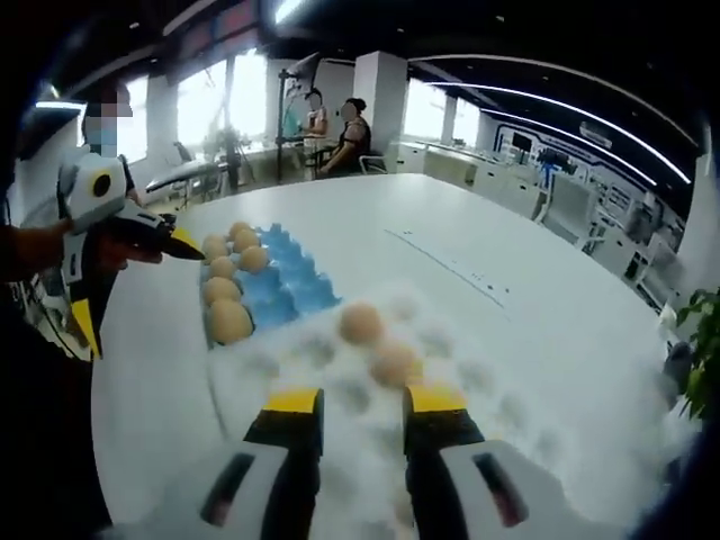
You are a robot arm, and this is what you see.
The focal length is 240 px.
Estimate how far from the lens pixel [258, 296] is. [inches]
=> ~9.5in
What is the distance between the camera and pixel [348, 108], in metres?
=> ~1.986m
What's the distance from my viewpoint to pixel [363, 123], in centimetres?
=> ~195.0cm
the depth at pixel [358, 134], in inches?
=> ~75.3in
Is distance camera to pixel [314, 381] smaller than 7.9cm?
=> No
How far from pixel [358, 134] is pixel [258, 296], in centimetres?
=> ~214.9cm
